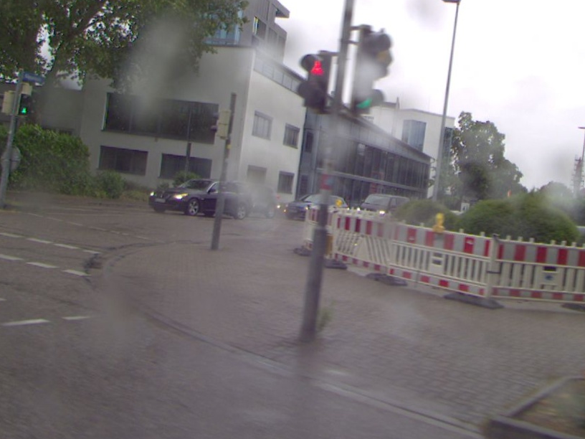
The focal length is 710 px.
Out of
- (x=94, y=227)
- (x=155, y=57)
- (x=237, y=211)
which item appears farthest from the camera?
(x=155, y=57)

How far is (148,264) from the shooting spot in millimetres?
12220

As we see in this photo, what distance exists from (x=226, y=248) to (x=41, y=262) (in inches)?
234

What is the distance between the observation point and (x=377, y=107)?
715cm

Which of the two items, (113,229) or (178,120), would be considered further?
(178,120)

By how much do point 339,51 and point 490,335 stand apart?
394 cm

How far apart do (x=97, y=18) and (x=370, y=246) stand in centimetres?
2405

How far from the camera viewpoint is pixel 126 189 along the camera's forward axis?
131ft

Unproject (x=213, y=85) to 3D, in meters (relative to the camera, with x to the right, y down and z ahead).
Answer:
(-4.86, -8.07, 44.32)

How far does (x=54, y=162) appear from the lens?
1171 inches

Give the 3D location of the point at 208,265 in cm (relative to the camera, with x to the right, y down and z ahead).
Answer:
(-147, 78, 1272)

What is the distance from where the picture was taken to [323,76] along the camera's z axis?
711cm

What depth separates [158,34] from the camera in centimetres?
2969

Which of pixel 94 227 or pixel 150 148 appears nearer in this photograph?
pixel 94 227

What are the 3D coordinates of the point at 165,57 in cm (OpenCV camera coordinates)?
(-547, -678, 3083)

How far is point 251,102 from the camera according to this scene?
145 ft

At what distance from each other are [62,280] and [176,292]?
1.44 meters

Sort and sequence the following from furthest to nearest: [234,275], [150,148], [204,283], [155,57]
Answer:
[150,148], [155,57], [234,275], [204,283]

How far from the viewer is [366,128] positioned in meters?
7.76

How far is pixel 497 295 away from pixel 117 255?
267 inches

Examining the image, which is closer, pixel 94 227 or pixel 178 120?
pixel 94 227

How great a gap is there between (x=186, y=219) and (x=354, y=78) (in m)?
18.3

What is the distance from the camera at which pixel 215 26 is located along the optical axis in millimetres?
34615
